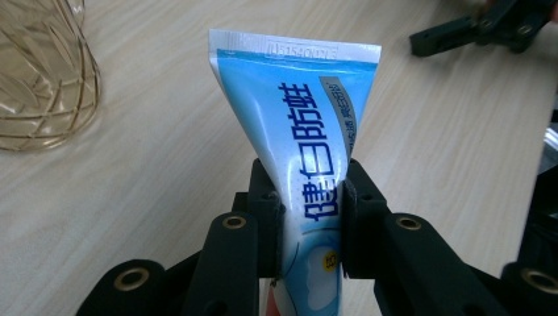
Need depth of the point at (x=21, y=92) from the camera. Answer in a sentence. The distance between the lens and the point at (x=21, y=92) is 0.11 metres.
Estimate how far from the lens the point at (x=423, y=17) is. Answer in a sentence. The distance between the lens and the point at (x=423, y=17) is 0.25 metres.
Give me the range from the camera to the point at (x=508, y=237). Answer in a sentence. The point at (x=508, y=237) is at a depth of 0.20 metres.
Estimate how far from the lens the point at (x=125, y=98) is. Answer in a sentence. The point at (x=125, y=98) is at a depth of 0.16 metres.
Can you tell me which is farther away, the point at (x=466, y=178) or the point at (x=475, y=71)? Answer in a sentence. Between the point at (x=475, y=71) and the point at (x=466, y=178), the one that lies farther from the camera is the point at (x=475, y=71).
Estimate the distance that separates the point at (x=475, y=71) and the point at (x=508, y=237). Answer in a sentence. The real-world distance between the point at (x=475, y=71) and the point at (x=508, y=237) is approximately 0.14 metres.
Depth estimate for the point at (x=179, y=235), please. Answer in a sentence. From where the picture was taken, the point at (x=179, y=235) is about 0.15 metres away.
